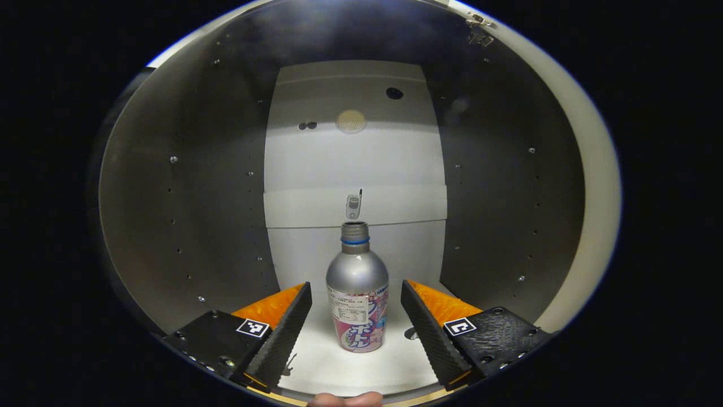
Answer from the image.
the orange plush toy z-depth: Orange plush toy not found
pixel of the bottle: (357,288)
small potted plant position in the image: No small potted plant in view
